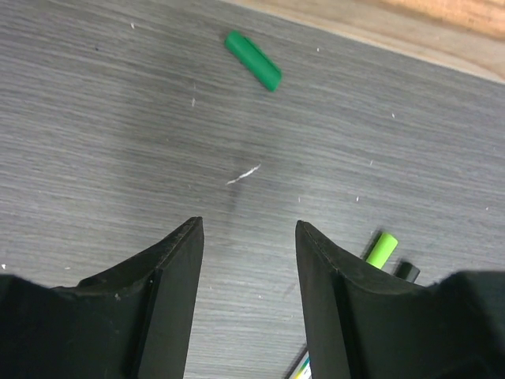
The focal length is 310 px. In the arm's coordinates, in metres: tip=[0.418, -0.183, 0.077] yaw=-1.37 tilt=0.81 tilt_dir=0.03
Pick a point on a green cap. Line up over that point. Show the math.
Green cap: pixel (242, 47)
Spot straight below the gripper: (233, 208)
Error right in the image ≈ 0.003 m
Error up in the image ≈ 0.099 m
Image right, in the arm's axes = (cos(yaw), sin(yaw)) = (cos(-1.37), sin(-1.37)) = (0.199, -0.980)
Image up, in the arm's axes = (-sin(yaw), cos(yaw)) = (0.980, 0.199)
Move = error right × image right + error up × image up = 0.003 × (0.199, -0.980) + 0.099 × (0.980, 0.199) = (0.098, 0.017) m
New position = tip + move = (0.418, -0.183) + (0.098, 0.017) = (0.516, -0.166) m
Length of the move = √(0.098² + 0.017²) = 0.099 m
Lined up before the move (within 0.02 m)? 0.099 ≥ 0.02, so no
